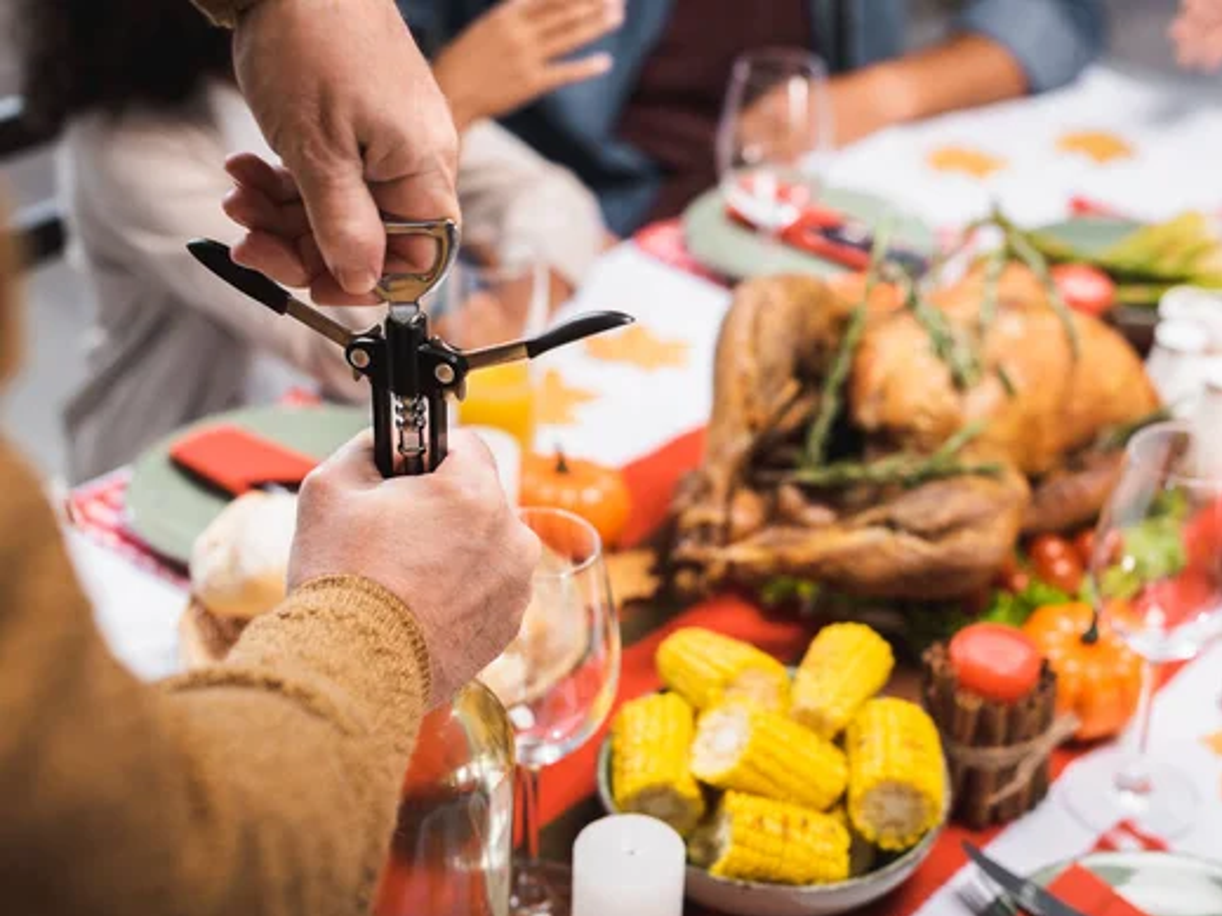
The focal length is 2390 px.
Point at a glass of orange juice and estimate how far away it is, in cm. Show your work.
Position in the image: (495, 319)
Edge pixels: (490, 250), (526, 450)
Size in the image = √((526 − 490)² + (450 − 250)²) = 203 px
Real size ≈ 13.0 cm
Depth = focal length × real size ÷ size in the image = 2390 × 13.0 ÷ 203 = 153.1 cm
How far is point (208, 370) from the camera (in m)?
1.899
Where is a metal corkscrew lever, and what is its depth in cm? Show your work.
Position in the image: (403, 347)
Edge pixels: (191, 253), (629, 323)
Size in the image = √((629 − 191)² + (323 − 253)²) = 444 px
Real size ≈ 18.0 cm
Depth = focal length × real size ÷ size in the image = 2390 × 18.0 ÷ 444 = 96.9 cm
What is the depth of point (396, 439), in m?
0.978
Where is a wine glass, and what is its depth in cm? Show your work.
Position in the image: (1164, 601)
Edge pixels: (1126, 818), (1192, 427)
Size in the image = √((1192 − 1126)² + (818 − 427)²) = 397 px
Real size ≈ 21.1 cm
Depth = focal length × real size ÷ size in the image = 2390 × 21.1 ÷ 397 = 127.0 cm
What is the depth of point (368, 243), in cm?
106.2
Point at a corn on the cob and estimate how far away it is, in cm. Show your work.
Position in the image: (766, 757)
Edge pixels: (698, 735), (846, 782)
Size in the image = √((846 − 698)² + (782 − 735)²) = 155 px
Real size ≈ 7.7 cm
Depth = focal length × real size ÷ size in the image = 2390 × 7.7 ÷ 155 = 118.7 cm
